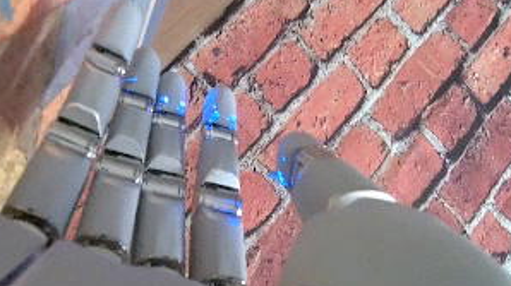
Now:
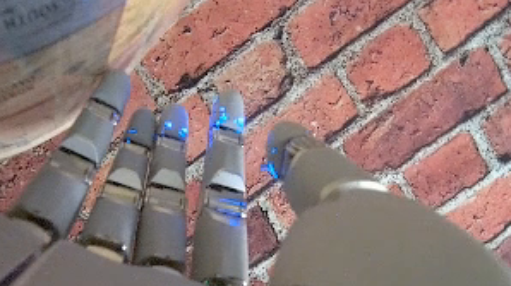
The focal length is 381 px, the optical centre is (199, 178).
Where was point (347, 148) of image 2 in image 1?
out of view
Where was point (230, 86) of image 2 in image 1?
hidden
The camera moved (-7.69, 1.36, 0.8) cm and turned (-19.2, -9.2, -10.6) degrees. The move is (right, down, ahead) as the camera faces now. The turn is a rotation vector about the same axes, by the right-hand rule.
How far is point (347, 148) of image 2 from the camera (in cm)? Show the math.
Match in image 1: out of view, so can't triangulate
Estimated depth ≈ 43.8 cm
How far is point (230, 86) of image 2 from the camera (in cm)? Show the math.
Match in image 1: hidden, so can't triangulate
Estimated depth ≈ 42.9 cm
